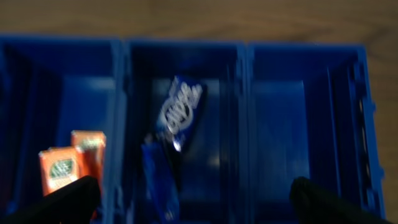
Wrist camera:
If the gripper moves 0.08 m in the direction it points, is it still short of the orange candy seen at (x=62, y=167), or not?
No.

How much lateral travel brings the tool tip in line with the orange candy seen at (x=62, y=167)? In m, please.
0.120 m to the left.

